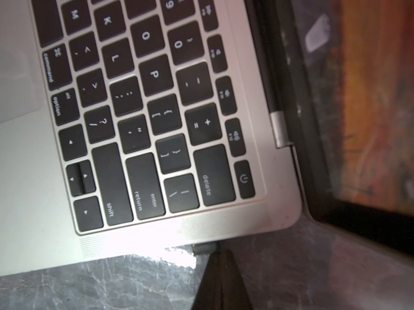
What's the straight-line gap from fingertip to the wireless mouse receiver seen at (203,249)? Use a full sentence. The gap between the jaw tips and the wireless mouse receiver seen at (203,249) is about 0.4 inches.
